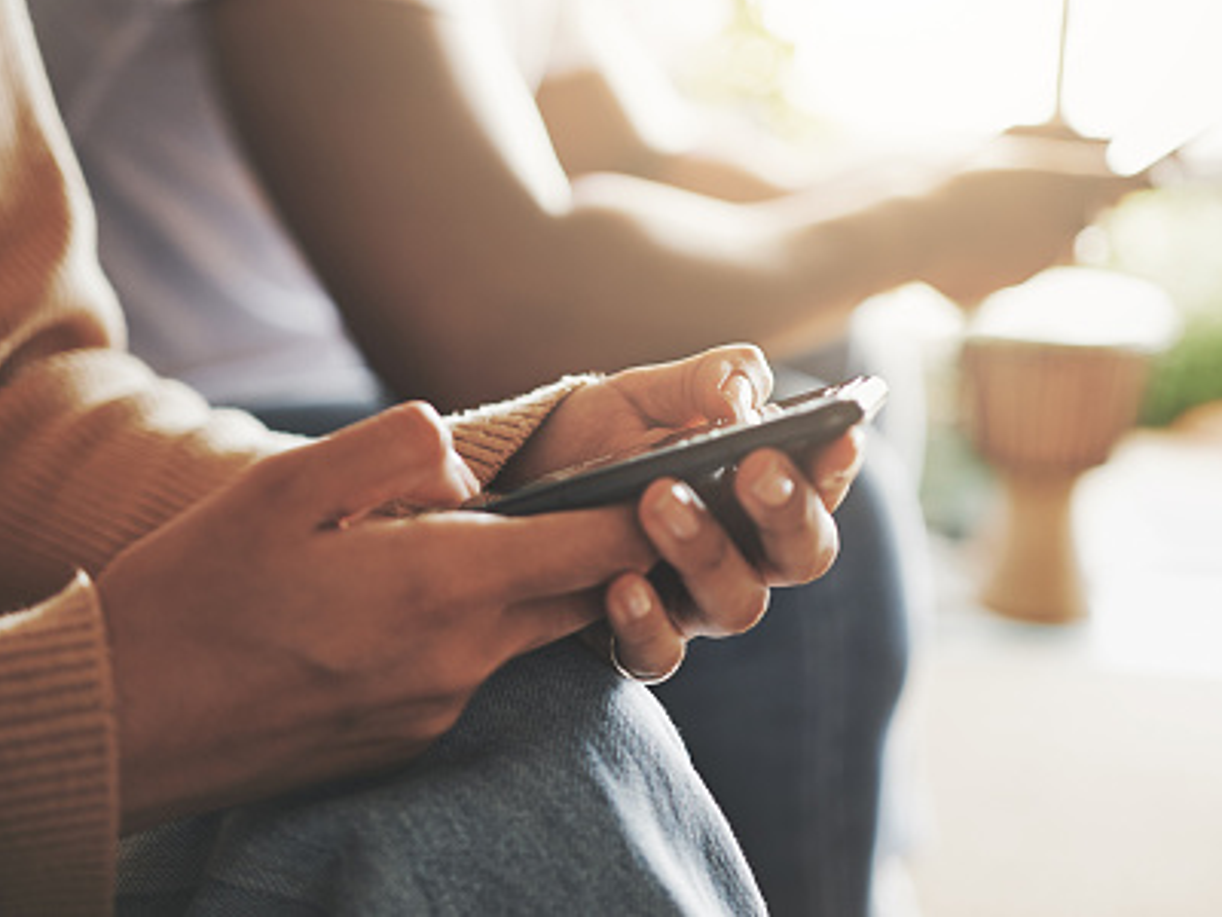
Next: overall length of the black smartphone located at (707, 460). Answer in meters. Format: JSON
Answer: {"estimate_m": 0.15}
Could you tell me how long the djembe drum is in the real world, in meters? Format: JSON
Answer: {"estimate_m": 0.43}
What's the camera depth reading for the black smartphone located at (707, 460), in meters? Format: JSON
Answer: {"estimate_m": 0.69}
